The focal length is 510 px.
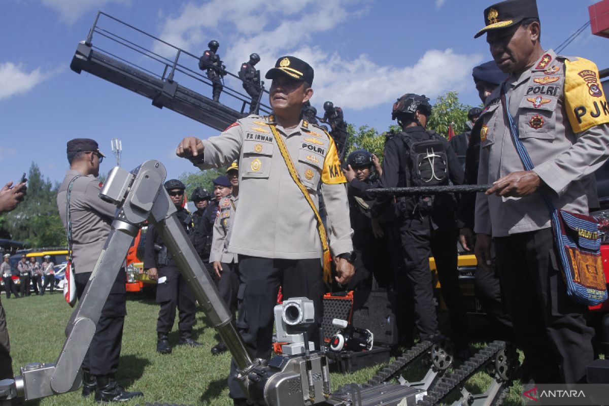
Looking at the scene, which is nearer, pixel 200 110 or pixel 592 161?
pixel 592 161

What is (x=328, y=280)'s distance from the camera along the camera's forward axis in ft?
11.6

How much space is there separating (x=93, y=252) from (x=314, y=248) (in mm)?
2331

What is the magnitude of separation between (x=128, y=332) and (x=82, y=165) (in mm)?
4314

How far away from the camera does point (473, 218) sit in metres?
3.58

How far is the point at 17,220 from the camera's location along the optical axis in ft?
249

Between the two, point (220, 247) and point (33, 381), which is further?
point (220, 247)

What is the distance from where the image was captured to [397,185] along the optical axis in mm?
5043

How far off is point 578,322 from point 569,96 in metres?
1.08

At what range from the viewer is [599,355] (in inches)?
133

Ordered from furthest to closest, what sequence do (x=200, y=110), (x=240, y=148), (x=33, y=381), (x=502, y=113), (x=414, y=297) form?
(x=200, y=110) → (x=414, y=297) → (x=240, y=148) → (x=502, y=113) → (x=33, y=381)

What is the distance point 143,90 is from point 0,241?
9.32 metres

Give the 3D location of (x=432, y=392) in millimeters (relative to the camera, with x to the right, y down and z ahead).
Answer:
(799, 1181, 3182)

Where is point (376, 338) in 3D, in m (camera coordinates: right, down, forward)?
(0.74, 1.38, 5.20)

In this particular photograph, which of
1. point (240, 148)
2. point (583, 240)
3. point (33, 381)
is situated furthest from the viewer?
point (240, 148)

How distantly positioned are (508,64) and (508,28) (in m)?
0.19

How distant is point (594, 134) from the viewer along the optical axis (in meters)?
2.45

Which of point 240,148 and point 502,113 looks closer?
point 502,113

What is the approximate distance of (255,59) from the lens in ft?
47.0

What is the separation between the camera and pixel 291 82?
3365 millimetres

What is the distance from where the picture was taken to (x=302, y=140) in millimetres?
3408

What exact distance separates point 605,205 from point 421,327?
1.85 meters

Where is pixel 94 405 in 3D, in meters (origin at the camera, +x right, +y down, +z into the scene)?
(-1.77, 1.71, 4.31)
